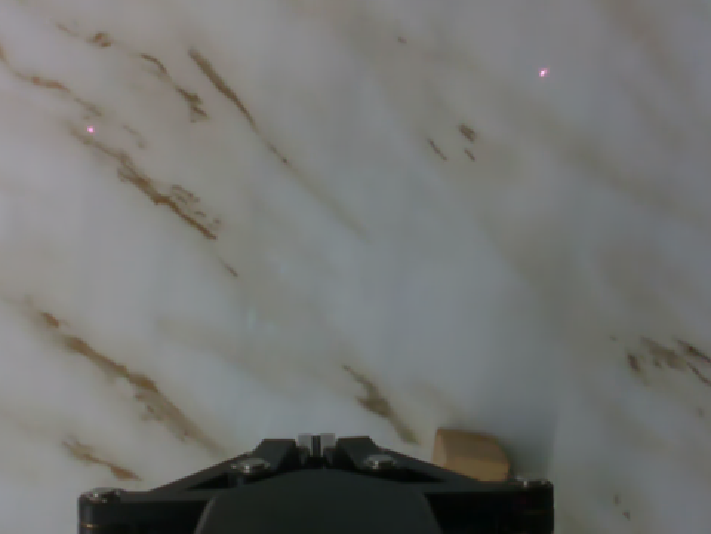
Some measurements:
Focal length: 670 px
The camera is separated from the spot at (685, 147) by 333 mm.
The depth at the spot at (73, 490) is 352 mm.
Looking through the camera, the spot at (440, 74) is about 327 mm away.
The real-world distance between the spot at (403, 64) and the spot at (554, 131) is approximately 81 mm.
